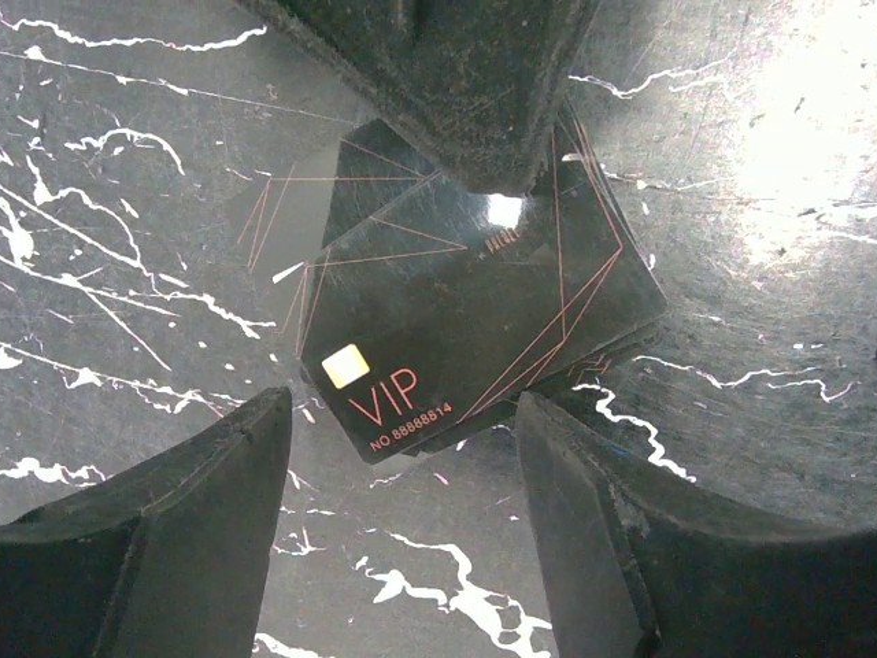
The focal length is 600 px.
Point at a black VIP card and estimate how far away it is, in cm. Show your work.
Pixel: (447, 294)
Edges: (286, 342), (607, 189)
Apparent size = √((607 - 286)² + (342 - 189)²) = 356 px
Physical size ≈ 9.2 cm
Distance from the camera = focal length × physical size / apparent size = 600 × 9.2 / 356 = 15.5 cm
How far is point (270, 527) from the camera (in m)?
0.130
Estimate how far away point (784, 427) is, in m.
0.137
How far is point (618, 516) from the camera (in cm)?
7.9
